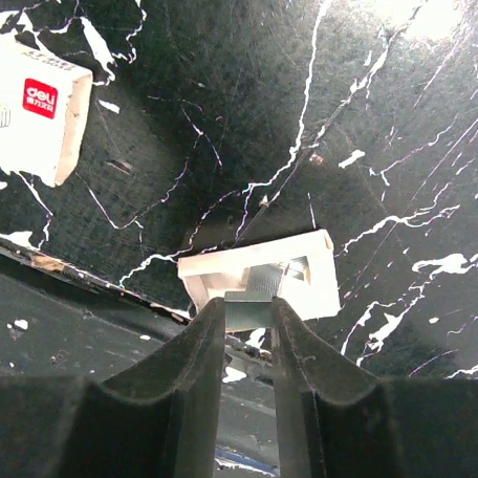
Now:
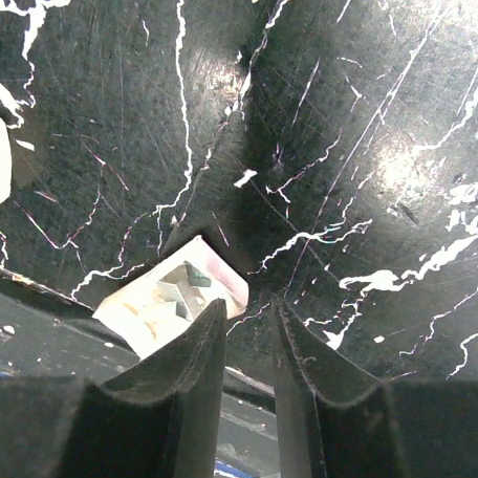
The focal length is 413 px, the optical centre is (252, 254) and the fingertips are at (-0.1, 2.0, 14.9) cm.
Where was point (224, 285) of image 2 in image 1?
[304, 269]
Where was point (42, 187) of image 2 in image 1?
[117, 156]
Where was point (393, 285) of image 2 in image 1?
[461, 268]
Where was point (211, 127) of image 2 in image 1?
[332, 103]
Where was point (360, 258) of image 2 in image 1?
[438, 242]
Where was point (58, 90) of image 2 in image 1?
[168, 46]
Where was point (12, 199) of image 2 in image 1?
[75, 169]
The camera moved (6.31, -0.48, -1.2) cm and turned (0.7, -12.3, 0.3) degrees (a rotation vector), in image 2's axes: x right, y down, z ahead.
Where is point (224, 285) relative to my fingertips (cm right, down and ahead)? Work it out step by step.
Match in image 1: (304, 269)
Lens distortion: small
Corrected for the turn = (304, 269) rotated by (-0.7, 12.3, -0.3) degrees = (398, 274)
Shift in x = 398 - 224 = 174 px
Pixels from centre = 398 - 252 = 146 px
Depth = (focal length × move right - pixels from centre × move ahead) / shift = (413 × 6.31 - 146 × (-1.2)) / 174 = (2606.03 - (-175.2)) / 174 = 2781.23 / 174 = 16.0 cm
Right of the camera = (x - centre x) × depth / focal length = (224 - 252) × 16.0 / 413 = -1.1 cm
Down from the camera = (y - centre y) × depth / focal length = (285 - 254) × 16.0 / 413 = 1.2 cm
From the fingertips = (right, down, depth) - fingertips = (-1.1, 1.2, 16.0) - (-0.1, 2.0, 14.9) = (-1.0, -0.8, 1.1) cm
Would closing now pinch that exact spot? maybe
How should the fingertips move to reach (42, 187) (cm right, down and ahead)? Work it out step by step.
Match in image 1: (117, 156)
Lens distortion: small
Corrected for the turn = (117, 156) rotated by (-0.7, 12.3, -0.3) degrees = (210, 166)
Shift in x = 210 - 42 = 168 px
Pixels from centre = 210 - 252 = -42 px
Depth = (focal length × move right - pixels from centre × move ahead) / shift = (413 × 6.31 - (-42) × (-1.2)) / 168 = (2606.03 - 50.4) / 168 = 2555.63 / 168 = 15.2 cm
Right of the camera = (x - centre x) × depth / focal length = (42 - 252) × 15.2 / 413 = -7.7 cm
Down from the camera = (y - centre y) × depth / focal length = (187 - 254) × 15.2 / 413 = -2.5 cm
From the fingertips = (right, down, depth) - fingertips = (-7.7, -2.5, 15.2) - (-0.1, 2.0, 14.9) = (-7.6, -4.5, 0.3) cm
Would closing now pinch that exact spot? no
